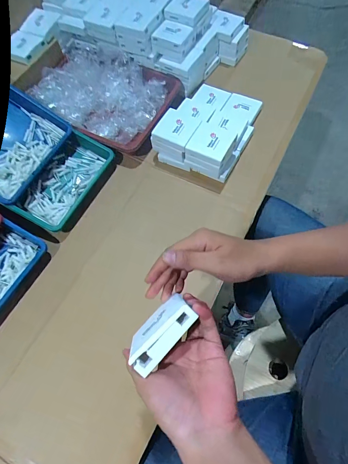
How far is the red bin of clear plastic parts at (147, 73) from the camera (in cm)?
71.7
